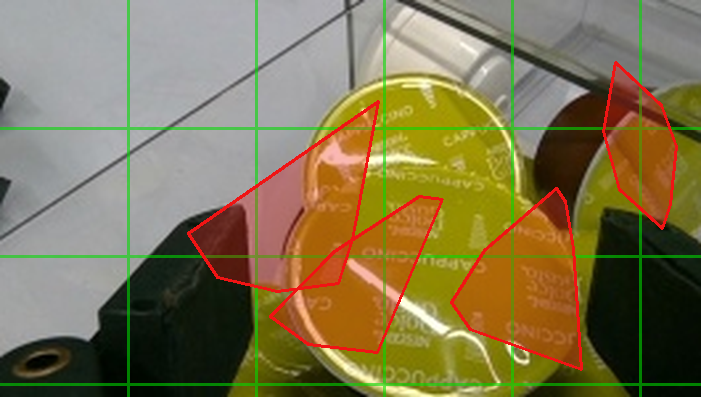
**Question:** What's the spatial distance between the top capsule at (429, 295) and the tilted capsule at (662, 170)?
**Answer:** 0.079m

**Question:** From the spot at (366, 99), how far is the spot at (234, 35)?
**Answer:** 0.211m

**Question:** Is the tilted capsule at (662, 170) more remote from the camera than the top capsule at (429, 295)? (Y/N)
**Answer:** Y

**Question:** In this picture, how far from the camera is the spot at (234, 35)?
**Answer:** 0.332m

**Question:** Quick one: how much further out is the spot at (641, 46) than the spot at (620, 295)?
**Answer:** 0.069m

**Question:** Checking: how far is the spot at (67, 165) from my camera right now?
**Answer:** 0.270m

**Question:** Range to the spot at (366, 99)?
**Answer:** 0.145m

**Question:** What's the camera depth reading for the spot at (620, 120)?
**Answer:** 0.133m

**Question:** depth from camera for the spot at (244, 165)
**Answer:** 0.151m

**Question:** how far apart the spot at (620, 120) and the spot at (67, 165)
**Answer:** 0.237m

